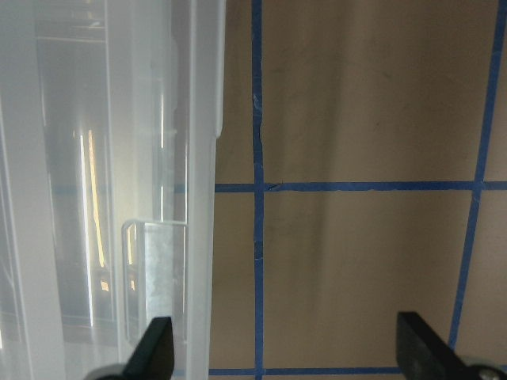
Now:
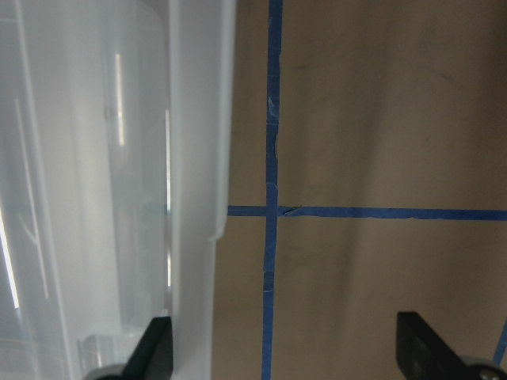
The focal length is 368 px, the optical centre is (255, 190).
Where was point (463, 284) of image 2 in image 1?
[419, 247]
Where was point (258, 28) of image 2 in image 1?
[244, 42]
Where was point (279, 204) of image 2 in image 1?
[264, 181]
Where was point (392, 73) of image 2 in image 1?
[346, 73]
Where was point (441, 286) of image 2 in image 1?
[401, 249]
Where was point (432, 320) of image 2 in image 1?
[397, 280]
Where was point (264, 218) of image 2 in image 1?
[253, 193]
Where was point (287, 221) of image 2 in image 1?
[271, 195]
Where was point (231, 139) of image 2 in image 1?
[225, 128]
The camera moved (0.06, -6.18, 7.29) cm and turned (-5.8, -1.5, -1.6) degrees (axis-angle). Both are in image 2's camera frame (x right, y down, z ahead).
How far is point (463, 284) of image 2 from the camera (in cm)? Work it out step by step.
Same point in image 1: (419, 247)
Lens distortion: small
With the camera's turn undone = (419, 247) rotated by (5.8, 1.5, 1.6) degrees = (428, 214)
Parallax in y = 214 − 284 = -70 px
Pixels from centre = 214 − 190 = 24 px
Depth = (focal length × move down − pixels from centre × move ahead) / parallax = (368 × (-6.18) − 24 × 7.29) / (-70) = (-2274.24 − 174.96) / (-70) = -2449.2 / (-70) = 35.0 cm
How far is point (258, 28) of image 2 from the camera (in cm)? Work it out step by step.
Same point in image 1: (244, 42)
Lens distortion: small
With the camera's turn undone = (244, 42) rotated by (5.8, 1.5, 1.6) degrees = (258, -3)
Parallax in y = -3 − 28 = -31 px
Pixels from centre = -3 − 190 = -193 px
Depth = (focal length × move down − pixels from centre × move ahead) / parallax = (368 × (-6.18) − (-193) × 7.29) / (-31) = (-2274.24 − (-1406.97)) / (-31) = -867.27 / (-31) = 28.0 cm
